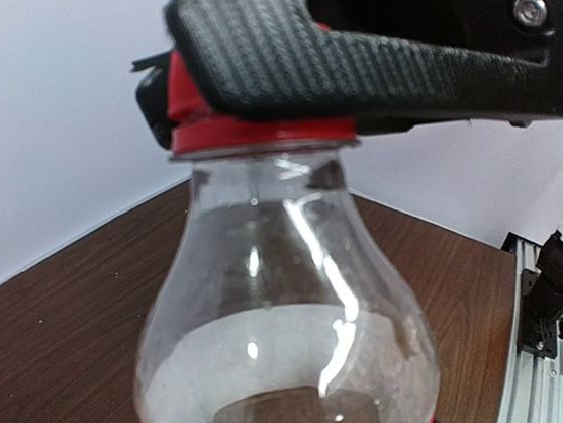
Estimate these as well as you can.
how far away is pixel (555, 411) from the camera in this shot I'd say 28.0 cm.
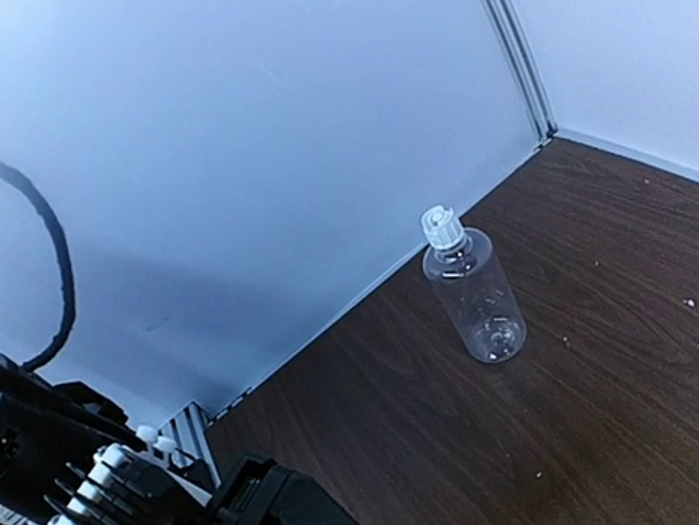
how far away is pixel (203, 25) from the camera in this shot I'd say 54.7 cm.
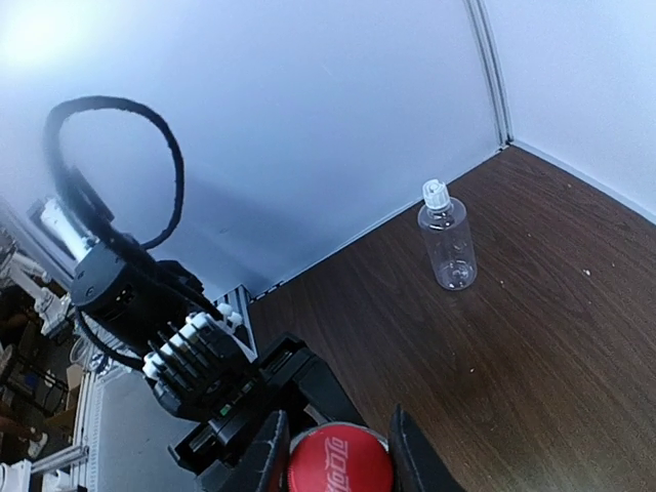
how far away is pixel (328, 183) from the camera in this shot I'd say 68.9 cm.
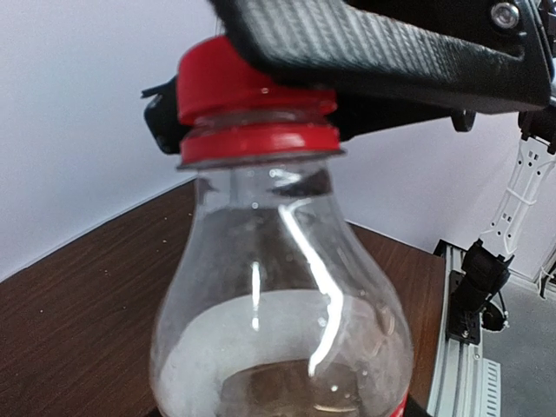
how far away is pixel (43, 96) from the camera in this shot I'd say 37.4 cm.
